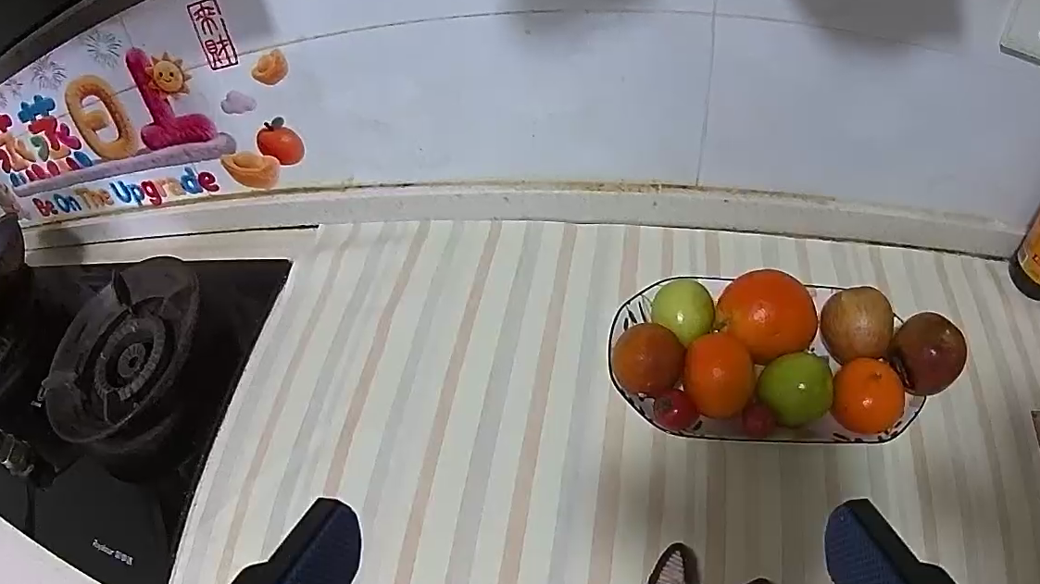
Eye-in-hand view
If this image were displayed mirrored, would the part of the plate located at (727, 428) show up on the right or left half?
left
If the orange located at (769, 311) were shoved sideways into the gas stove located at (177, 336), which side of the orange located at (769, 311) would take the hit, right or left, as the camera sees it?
left
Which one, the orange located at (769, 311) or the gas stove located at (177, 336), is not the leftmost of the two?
the orange
